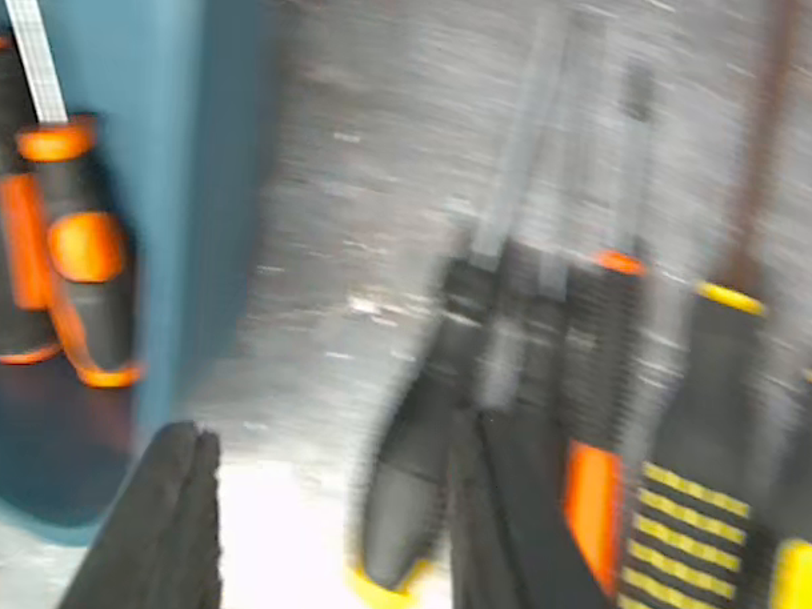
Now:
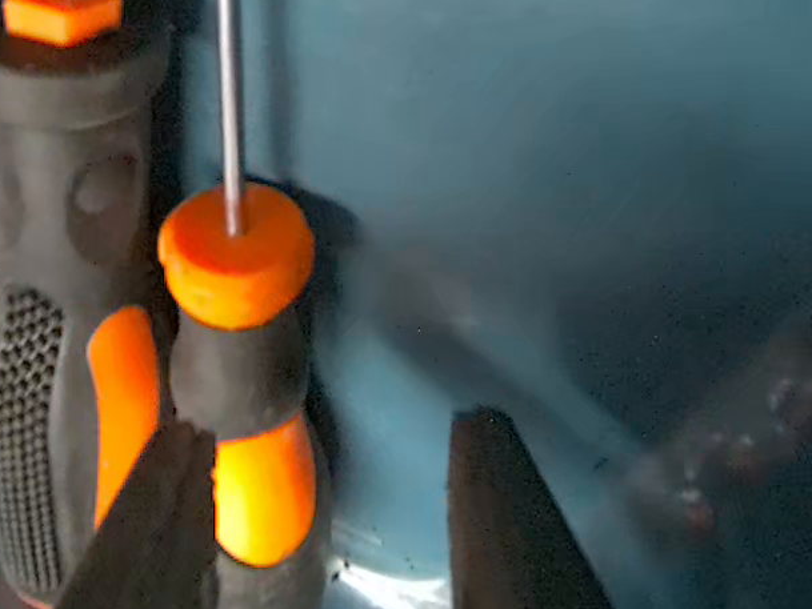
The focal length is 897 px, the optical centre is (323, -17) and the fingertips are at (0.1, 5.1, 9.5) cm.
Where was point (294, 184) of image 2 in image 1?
[86, 101]
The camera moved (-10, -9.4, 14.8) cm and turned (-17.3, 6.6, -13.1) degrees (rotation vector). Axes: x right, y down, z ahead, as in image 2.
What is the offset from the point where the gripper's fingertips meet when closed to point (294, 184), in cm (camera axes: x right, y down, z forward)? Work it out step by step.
Same point in image 1: (86, 101)
Lens distortion: small
Without the rotation = (86, 101) rotated by (17.3, -6.6, 13.1) degrees = (-23, -244)
Shift in y = -244 - 184 = -428 px
Pixels from centre = -244 - (-17) = -227 px
Depth = (focal length * move down - pixels from centre * move ahead) / shift = (897 * (-9.4) - (-227) * 14.8) / (-428) = (-8431.8 - (-3359.6)) / (-428) = -5072.2 / (-428) = 11.9 cm
Right of the camera = (x - centre x) * depth / focal length = (294 - 323) * 11.9 / 897 = -0.4 cm
Down from the camera = (y - centre y) * depth / focal length = (184 - (-17)) * 11.9 / 897 = 2.7 cm
From the fingertips = (right, down, depth) - fingertips = (-0.4, 2.7, 11.9) - (0.1, 5.1, 9.5) = (-0.5, -2.4, 2.4) cm
Is that point where the fingertips would close? no
